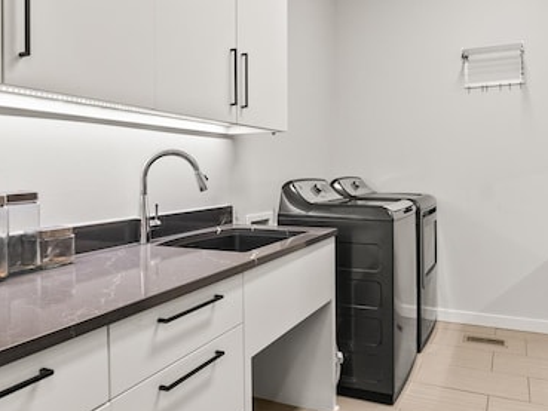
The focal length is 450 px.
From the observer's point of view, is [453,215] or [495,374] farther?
[453,215]

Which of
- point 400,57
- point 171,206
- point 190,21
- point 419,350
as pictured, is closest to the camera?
point 190,21

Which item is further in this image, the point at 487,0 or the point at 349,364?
the point at 487,0

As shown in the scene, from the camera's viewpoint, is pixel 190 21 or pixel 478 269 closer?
pixel 190 21

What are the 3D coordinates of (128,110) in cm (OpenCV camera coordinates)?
(-48, -32, 157)

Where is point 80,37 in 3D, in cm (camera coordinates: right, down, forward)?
(-49, -44, 121)

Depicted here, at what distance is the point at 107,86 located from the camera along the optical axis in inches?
51.3

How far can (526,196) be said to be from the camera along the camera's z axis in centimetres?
288

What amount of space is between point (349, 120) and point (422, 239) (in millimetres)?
1246

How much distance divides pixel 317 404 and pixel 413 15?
2676 mm

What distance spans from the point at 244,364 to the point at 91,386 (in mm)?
576

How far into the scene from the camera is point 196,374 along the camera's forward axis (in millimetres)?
1209

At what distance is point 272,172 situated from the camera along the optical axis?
2739 mm

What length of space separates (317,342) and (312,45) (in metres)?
2.04

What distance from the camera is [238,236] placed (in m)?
2.17

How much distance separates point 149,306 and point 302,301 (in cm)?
86

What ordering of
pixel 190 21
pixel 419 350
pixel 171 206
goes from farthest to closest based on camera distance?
1. pixel 419 350
2. pixel 171 206
3. pixel 190 21

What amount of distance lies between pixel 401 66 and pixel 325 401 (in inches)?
92.7

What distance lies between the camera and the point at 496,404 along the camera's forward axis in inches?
83.1

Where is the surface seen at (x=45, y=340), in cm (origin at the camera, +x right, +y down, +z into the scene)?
(-37, 22, 82)

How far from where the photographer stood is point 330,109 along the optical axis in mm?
3465

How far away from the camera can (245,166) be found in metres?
2.50

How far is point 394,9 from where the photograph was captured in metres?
3.24
